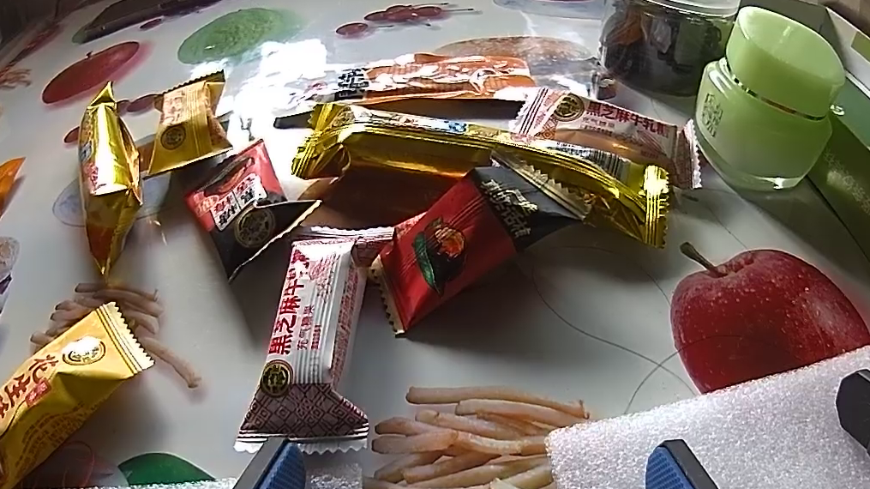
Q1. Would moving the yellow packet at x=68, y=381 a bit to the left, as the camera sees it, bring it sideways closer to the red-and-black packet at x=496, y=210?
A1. no

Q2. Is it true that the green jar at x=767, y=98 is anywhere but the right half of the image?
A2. no

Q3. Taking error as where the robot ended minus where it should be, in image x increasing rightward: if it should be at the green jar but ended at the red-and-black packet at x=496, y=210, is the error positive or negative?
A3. negative

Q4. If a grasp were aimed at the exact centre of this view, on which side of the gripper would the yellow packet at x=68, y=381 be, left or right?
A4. left

